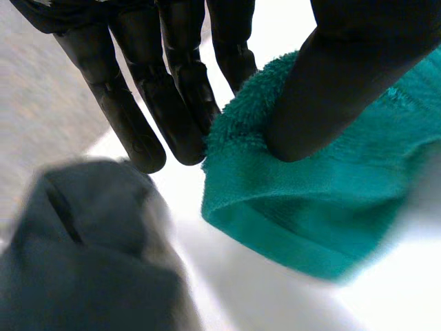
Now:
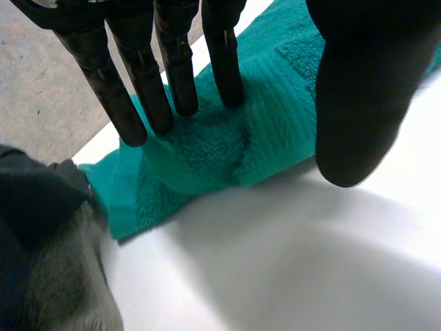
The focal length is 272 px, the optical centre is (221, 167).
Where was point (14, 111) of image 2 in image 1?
[73, 100]
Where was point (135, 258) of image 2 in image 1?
[195, 237]
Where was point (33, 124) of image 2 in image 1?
[86, 111]
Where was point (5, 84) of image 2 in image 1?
[67, 78]
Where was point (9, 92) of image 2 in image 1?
[70, 84]
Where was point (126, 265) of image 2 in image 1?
[189, 241]
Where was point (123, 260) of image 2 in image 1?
[187, 237]
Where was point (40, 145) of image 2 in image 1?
[91, 128]
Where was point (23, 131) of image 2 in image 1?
[79, 116]
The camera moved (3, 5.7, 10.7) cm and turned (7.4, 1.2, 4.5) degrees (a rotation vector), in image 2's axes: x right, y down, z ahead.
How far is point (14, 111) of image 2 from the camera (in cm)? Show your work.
Same point in image 1: (73, 100)
Lens distortion: small
With the camera's turn undone = (73, 100) rotated by (-7.4, -1.2, -4.5) degrees = (65, 148)
Shift in x = 65 - 14 = 51 px
Pixels from centre = 65 - 221 = -156 px
Depth = (focal length × move right - pixels from centre × move ahead) / shift = (272 × 3 - (-156) × 10.7) / 51 = (816 - (-1669.2)) / 51 = 2485.2 / 51 = 48.7 cm
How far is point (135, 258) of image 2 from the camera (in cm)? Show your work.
Same point in image 1: (195, 237)
Lens distortion: small
With the camera's turn undone = (195, 237) rotated by (-7.4, -1.2, -4.5) degrees = (195, 278)
Shift in x = 195 - 135 = 60 px
Pixels from centre = 195 - 221 = -26 px
Depth = (focal length × move right - pixels from centre × move ahead) / shift = (272 × 3 - (-26) × 10.7) / 60 = (816 - (-278.2)) / 60 = 1094.2 / 60 = 18.2 cm
